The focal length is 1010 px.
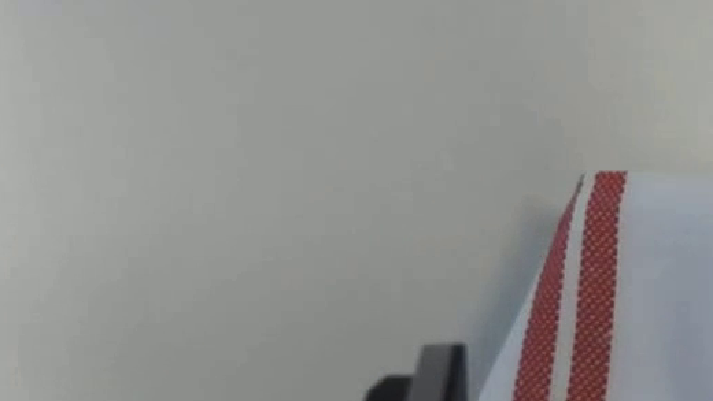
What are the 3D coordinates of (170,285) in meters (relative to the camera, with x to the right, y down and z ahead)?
(-0.051, 0.025, 0.299)

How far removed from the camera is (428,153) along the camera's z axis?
0.301 m

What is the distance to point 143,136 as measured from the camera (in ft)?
1.000

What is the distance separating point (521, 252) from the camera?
0.972 feet

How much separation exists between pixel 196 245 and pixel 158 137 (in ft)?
0.108

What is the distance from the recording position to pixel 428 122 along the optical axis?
0.991 feet

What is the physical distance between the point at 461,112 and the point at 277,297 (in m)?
0.076

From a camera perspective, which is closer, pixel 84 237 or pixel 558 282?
pixel 558 282

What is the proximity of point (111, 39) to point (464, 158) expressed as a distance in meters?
0.105

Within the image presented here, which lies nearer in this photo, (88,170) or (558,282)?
(558,282)

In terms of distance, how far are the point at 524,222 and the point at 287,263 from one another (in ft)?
0.230

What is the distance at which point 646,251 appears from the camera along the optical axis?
0.265 metres

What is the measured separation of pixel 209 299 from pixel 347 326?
0.130ft

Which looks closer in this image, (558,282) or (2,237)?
(558,282)

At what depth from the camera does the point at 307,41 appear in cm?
30.7

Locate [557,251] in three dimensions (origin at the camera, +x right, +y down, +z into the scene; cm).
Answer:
(5.6, 1.4, 27.7)

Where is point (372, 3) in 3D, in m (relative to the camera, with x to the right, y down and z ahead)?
(0.006, -0.058, 0.307)

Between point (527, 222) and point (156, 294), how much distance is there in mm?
108

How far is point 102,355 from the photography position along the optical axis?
29.7 cm

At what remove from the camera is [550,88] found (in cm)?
30.2

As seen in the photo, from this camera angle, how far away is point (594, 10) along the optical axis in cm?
30.4
